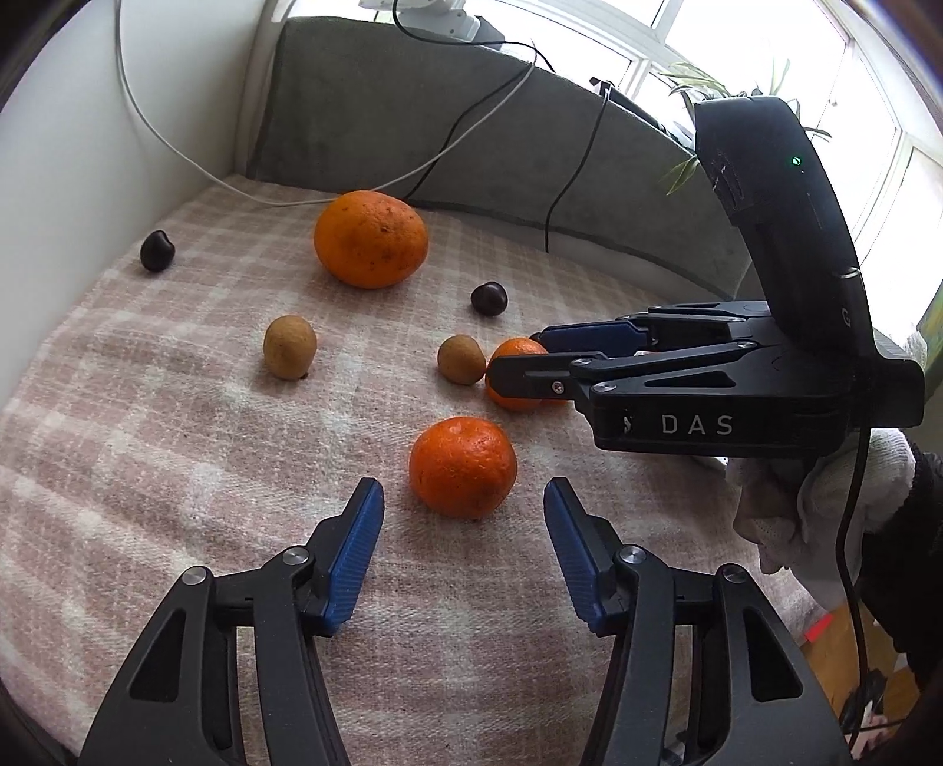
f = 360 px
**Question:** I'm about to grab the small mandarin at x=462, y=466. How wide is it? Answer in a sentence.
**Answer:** The real width of the small mandarin at x=462, y=466 is roughly 3.9 centimeters.

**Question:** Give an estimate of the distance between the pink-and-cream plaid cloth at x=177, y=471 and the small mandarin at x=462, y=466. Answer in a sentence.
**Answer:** Going straight from the pink-and-cream plaid cloth at x=177, y=471 to the small mandarin at x=462, y=466 covers 11.1 centimeters.

